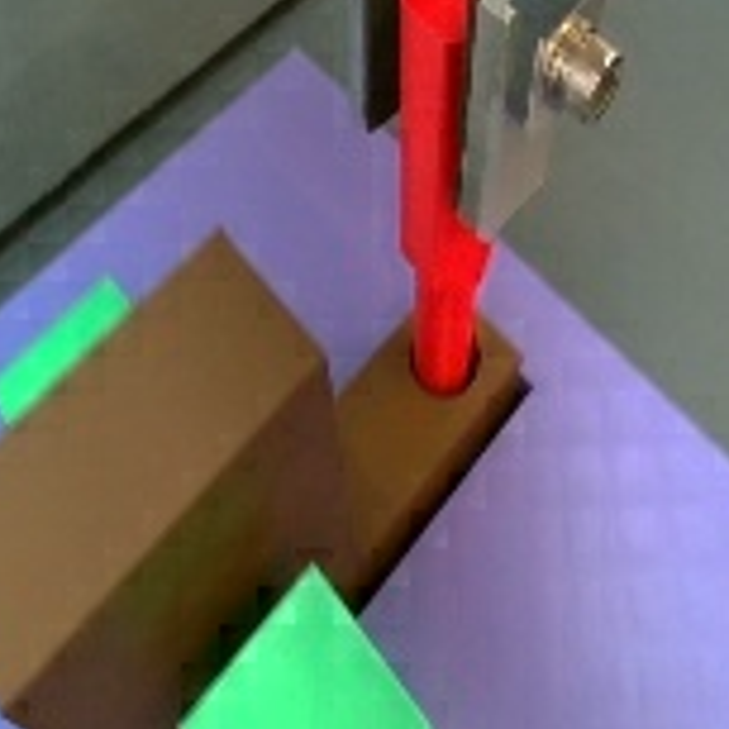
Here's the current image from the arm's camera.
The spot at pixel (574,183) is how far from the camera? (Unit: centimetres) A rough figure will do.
30 cm
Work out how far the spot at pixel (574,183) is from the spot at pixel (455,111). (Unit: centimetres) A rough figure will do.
19 cm
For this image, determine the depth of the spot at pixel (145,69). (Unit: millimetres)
330 mm
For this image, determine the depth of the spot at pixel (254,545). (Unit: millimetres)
134 mm
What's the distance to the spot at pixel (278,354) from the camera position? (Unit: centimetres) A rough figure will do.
12 cm
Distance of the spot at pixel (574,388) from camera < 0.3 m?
yes
